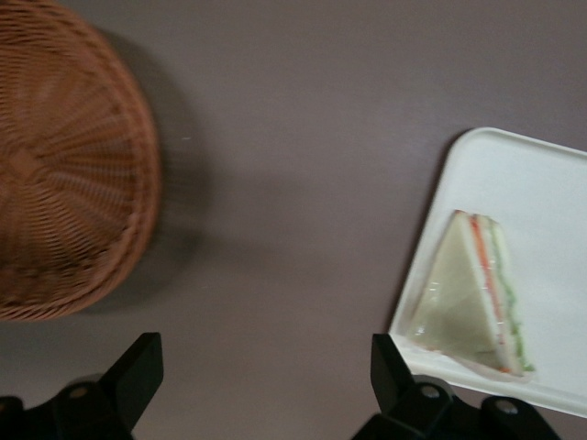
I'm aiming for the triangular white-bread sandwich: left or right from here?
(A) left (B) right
B
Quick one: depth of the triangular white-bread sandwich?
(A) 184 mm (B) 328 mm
B
